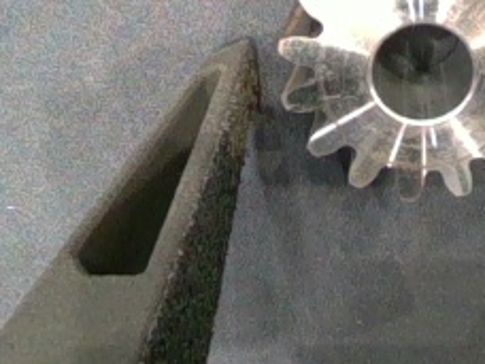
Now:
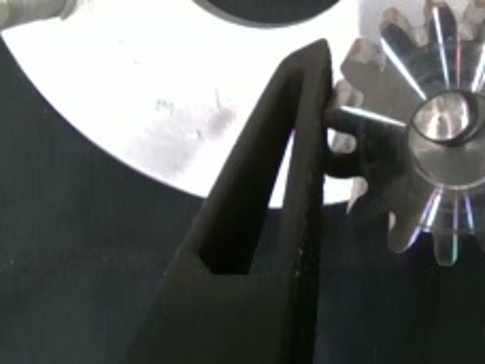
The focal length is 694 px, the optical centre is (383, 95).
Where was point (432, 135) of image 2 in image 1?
moved
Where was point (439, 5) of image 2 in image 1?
moved
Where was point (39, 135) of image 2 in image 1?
out of view
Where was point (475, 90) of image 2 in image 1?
moved
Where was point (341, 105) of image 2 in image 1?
on the gripper
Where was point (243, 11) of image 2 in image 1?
out of view
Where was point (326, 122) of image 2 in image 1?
on the gripper
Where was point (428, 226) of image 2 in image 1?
on the gripper
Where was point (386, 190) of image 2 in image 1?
on the gripper
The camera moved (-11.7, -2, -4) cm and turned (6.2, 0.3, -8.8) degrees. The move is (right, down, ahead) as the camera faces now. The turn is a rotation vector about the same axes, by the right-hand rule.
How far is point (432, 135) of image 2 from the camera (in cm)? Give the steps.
Same point in image 1: it moved, so can't triangulate
Depth by eye ≈ 10.2 cm
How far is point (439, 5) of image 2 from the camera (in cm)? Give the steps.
Same point in image 1: it moved, so can't triangulate
Depth by eye ≈ 11.1 cm
